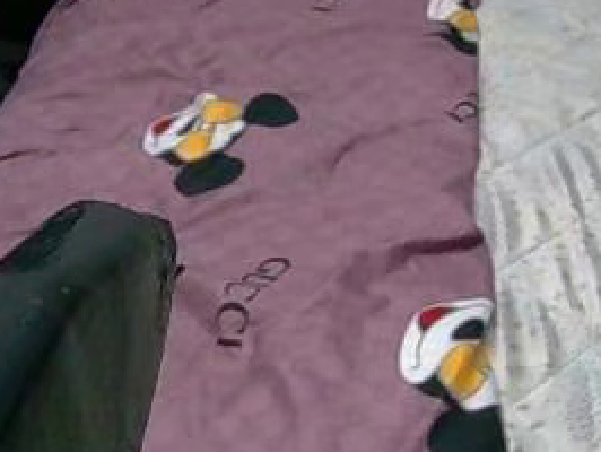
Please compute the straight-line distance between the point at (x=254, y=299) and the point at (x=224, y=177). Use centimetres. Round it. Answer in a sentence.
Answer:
The actual distance between the point at (x=254, y=299) and the point at (x=224, y=177) is close to 15 cm.
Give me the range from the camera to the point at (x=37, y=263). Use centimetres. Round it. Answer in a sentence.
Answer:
Along the camera's viewing axis, the point at (x=37, y=263) is 8 cm out.
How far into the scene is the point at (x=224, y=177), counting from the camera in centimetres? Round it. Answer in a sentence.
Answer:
The camera sees the point at (x=224, y=177) at a depth of 74 cm.
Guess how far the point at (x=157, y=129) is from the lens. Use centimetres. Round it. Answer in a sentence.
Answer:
The point at (x=157, y=129) lies at roughly 80 cm from the camera.
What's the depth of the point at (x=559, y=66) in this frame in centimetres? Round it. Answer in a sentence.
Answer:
The point at (x=559, y=66) is at a depth of 87 cm.
